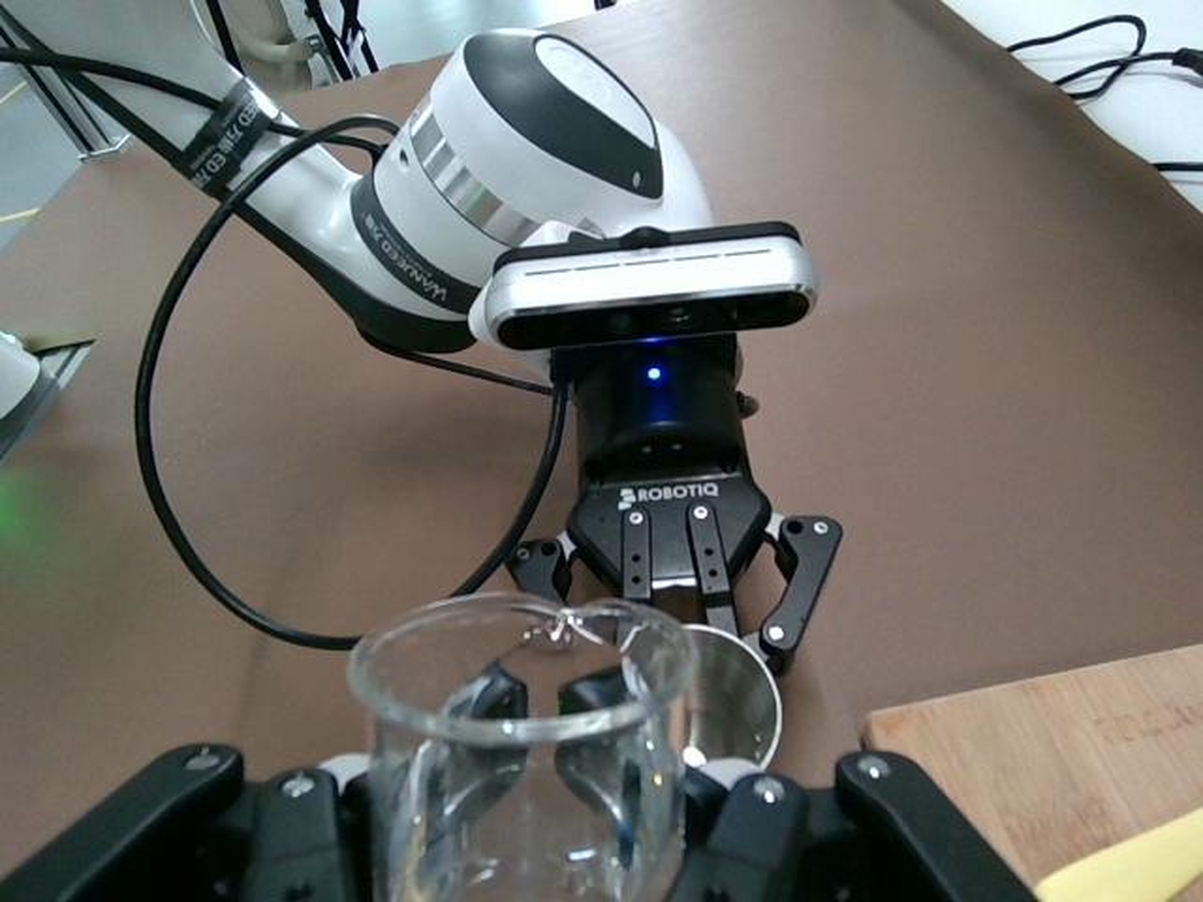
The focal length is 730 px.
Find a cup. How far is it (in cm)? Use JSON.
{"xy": [523, 765], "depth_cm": 11.4}
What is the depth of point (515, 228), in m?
0.288
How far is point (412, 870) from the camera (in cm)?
8.7
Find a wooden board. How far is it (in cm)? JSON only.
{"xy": [1072, 762], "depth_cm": 27.5}
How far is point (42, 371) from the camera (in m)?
0.686
